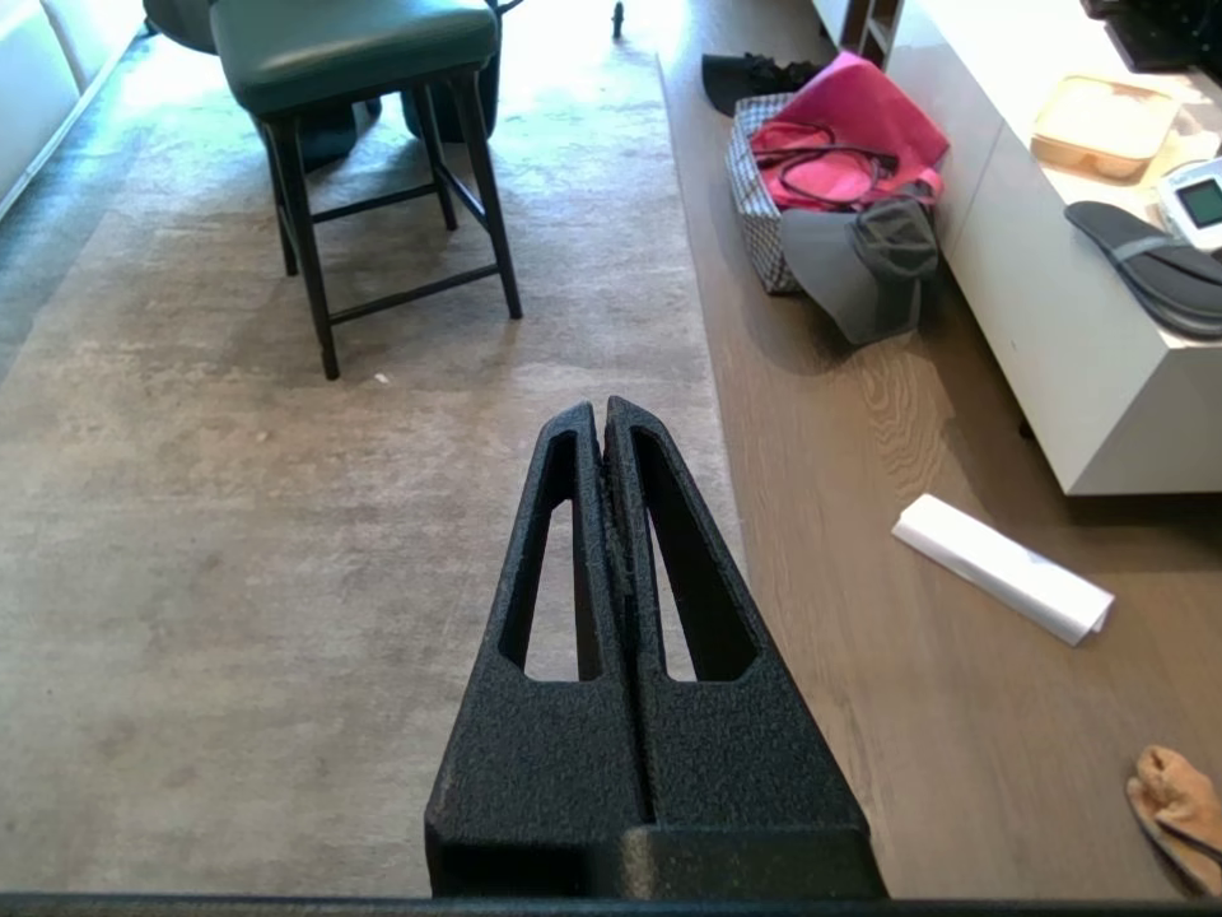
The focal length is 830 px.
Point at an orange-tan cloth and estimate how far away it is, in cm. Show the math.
Position in the image: (1170, 794)
Opposite edges: (1157, 845), (1214, 793)
Apparent size = sqrt((1214 - 1157)^2 + (845 - 793)^2) = 77 px
True size: about 9.0 cm
Depth = focal length * true size / apparent size = 830 * 9.0 / 77 = 97.0 cm
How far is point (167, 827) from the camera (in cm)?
108.4
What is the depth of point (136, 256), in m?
1.915
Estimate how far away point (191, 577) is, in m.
1.331
